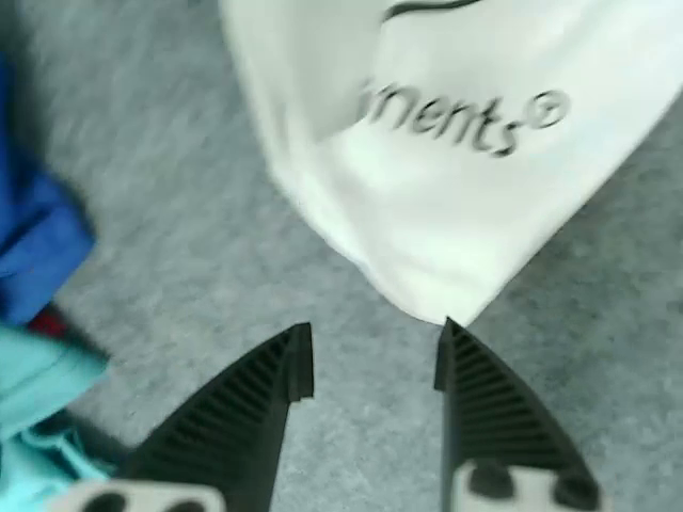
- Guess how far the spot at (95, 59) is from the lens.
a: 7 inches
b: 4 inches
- a
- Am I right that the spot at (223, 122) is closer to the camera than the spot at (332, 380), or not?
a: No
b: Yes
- b
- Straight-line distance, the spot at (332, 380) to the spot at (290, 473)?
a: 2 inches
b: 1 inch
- a
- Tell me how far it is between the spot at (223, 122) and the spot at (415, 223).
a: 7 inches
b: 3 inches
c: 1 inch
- b
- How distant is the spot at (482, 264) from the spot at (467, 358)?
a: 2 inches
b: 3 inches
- b
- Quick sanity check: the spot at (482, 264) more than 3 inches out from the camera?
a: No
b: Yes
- b
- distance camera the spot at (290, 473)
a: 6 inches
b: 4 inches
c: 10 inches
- c
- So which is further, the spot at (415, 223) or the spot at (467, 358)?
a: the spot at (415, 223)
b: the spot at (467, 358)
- a
